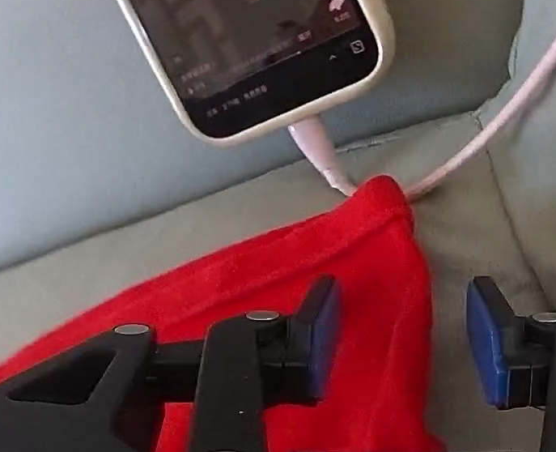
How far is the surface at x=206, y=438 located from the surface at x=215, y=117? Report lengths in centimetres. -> It comes to 14.0 cm.
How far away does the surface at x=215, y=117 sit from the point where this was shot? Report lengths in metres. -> Its depth is about 0.196 m.
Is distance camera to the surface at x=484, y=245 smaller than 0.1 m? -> No
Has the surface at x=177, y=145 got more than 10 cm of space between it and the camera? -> Yes
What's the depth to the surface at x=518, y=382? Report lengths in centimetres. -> 9.1 cm.
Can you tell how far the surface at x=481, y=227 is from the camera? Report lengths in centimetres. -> Its depth is about 16.6 cm.
